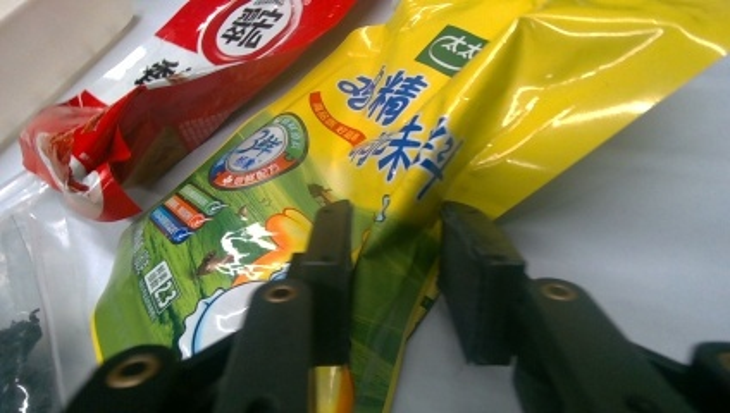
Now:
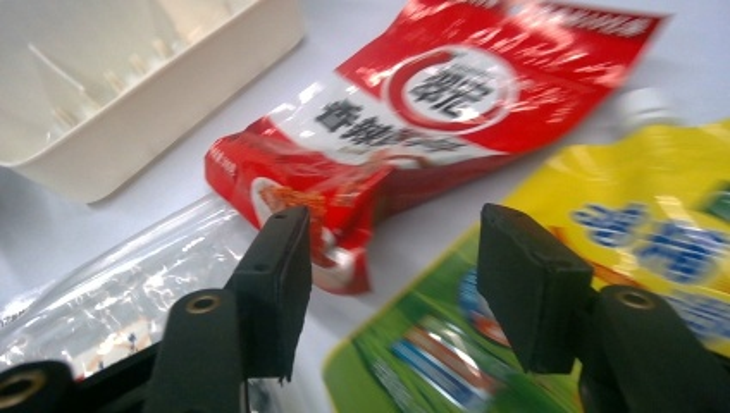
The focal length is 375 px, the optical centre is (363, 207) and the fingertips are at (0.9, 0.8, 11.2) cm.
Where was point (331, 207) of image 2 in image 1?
[78, 135]
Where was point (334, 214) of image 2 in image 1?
[81, 141]
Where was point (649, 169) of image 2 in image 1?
[400, 32]
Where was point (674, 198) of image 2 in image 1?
[407, 52]
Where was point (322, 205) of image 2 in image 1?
[72, 136]
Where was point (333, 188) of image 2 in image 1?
[88, 121]
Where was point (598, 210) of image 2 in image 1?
[361, 81]
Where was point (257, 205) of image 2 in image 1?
[45, 162]
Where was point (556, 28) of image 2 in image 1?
out of view
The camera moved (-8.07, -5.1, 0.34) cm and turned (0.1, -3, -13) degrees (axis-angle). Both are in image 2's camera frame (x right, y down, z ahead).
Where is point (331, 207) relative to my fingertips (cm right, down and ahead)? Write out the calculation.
Match in image 1: (78, 135)
Lens distortion: small
With the camera's turn undone = (78, 135) rotated by (-0.1, 3, 13) degrees = (130, 80)
Disparity in x = 130 − 331 = -201 px
Pixels from centre = 130 − 363 = -233 px
Depth = (focal length × move right − pixels from centre × move ahead) ÷ disparity = (375 × (-8.07) − (-233) × 0.34) ÷ (-201) = (-3026.25 − (-79.22)) ÷ (-201) = -2947.03 ÷ (-201) = 14.7 cm
Right of the camera = (x − centre x) × depth ÷ focal length = (331 − 363) × 14.7 ÷ 375 = -1.3 cm
Down from the camera = (y − centre y) × depth ÷ focal length = (207 − 207) × 14.7 ÷ 375 = 0.0 cm
From the fingertips = (right, down, depth) − fingertips = (-1.3, 0.0, 14.7) − (0.9, 0.8, 11.2) = (-2.2, -0.8, 3.5) cm
Is that point where the fingertips would close? no
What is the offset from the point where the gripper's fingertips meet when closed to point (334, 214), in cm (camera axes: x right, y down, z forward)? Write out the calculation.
Match in image 1: (81, 141)
Lens distortion: small
With the camera's turn undone = (81, 141) rotated by (-0.1, 3, 13) degrees = (131, 87)
Disparity in x = 131 − 334 = -203 px
Pixels from centre = 131 − 363 = -232 px
Depth = (focal length × move right − pixels from centre × move ahead) ÷ disparity = (375 × (-8.07) − (-232) × 0.34) ÷ (-203) = (-3026.25 − (-78.88)) ÷ (-203) = -2947.37 ÷ (-203) = 14.5 cm
Right of the camera = (x − centre x) × depth ÷ focal length = (334 − 363) × 14.5 ÷ 375 = -1.1 cm
Down from the camera = (y − centre y) × depth ÷ focal length = (214 − 207) × 14.5 ÷ 375 = 0.3 cm
From the fingertips = (right, down, depth) − fingertips = (-1.1, 0.3, 14.5) − (0.9, 0.8, 11.2) = (-2.0, -0.5, 3.3) cm
Is that point where the fingertips would close? no
